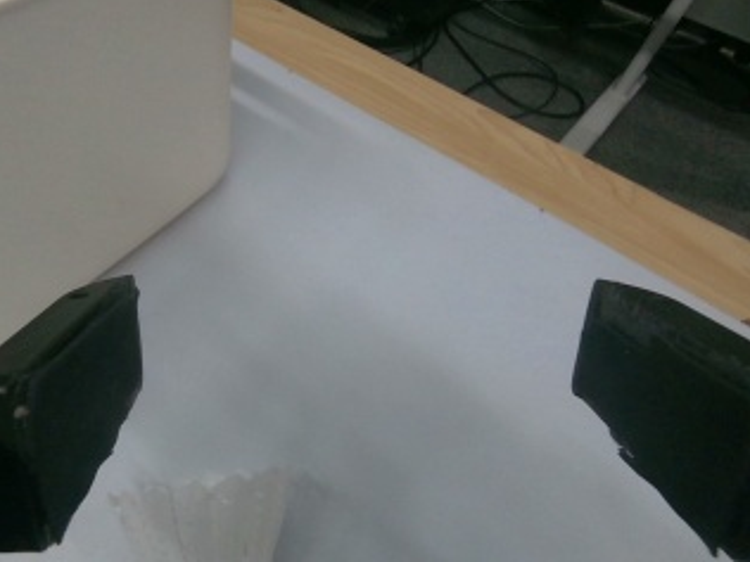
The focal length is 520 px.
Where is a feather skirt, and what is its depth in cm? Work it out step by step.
Pixel: (207, 515)
Opposite edges: (123, 533), (286, 512)
Apparent size = sqrt((286 - 123)**2 + (533 - 512)**2) = 164 px
Actual size ~ 6.3 cm
Distance from the camera = focal length * actual size / apparent size = 520 * 6.3 / 164 = 20.0 cm
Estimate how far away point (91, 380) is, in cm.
7.6
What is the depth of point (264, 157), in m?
0.323
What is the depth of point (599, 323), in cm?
8.6
